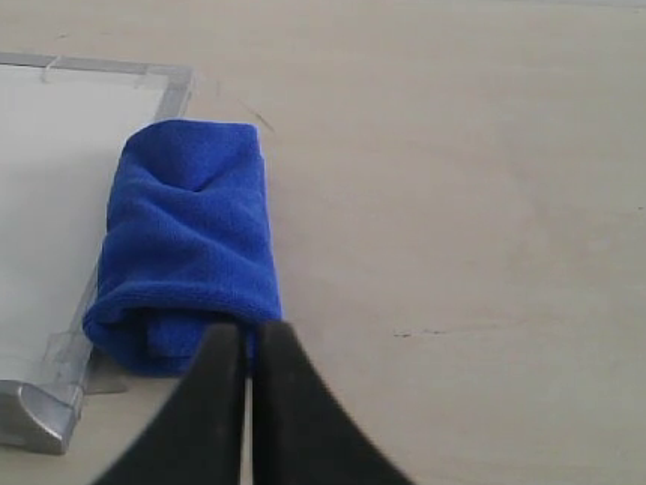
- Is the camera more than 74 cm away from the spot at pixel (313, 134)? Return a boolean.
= False
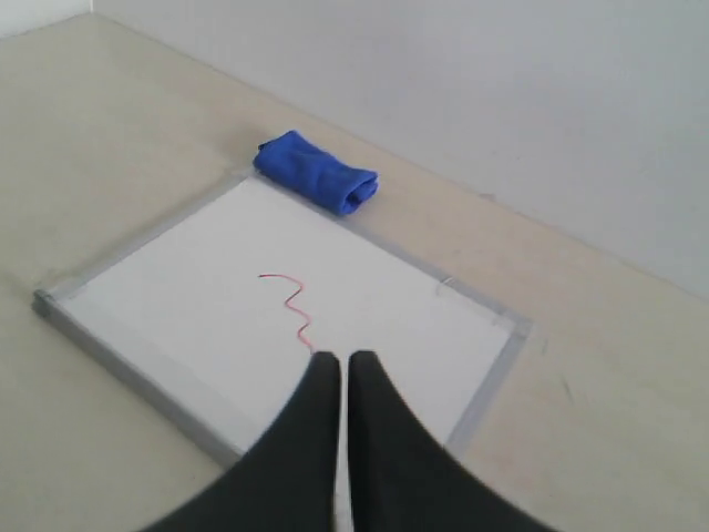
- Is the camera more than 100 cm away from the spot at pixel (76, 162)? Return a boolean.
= False
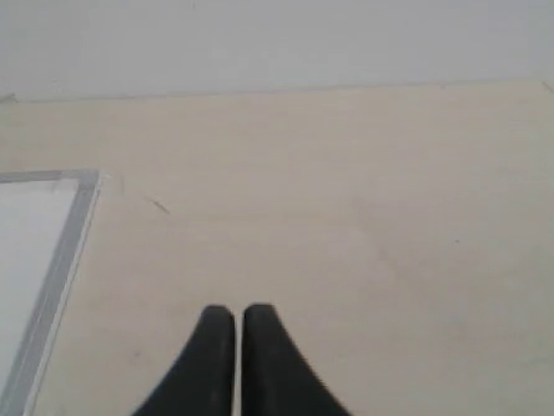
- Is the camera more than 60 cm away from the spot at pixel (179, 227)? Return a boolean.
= False
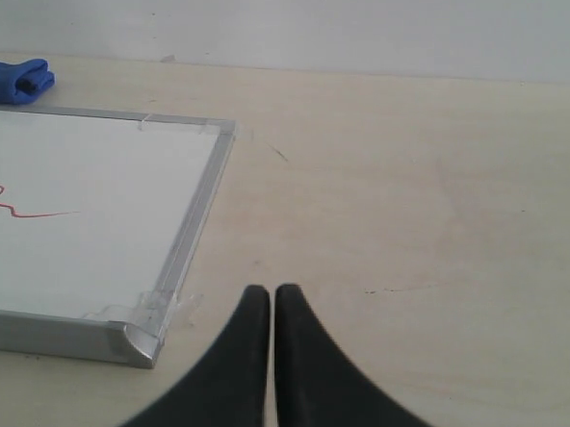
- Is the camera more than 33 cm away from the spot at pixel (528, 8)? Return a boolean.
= True
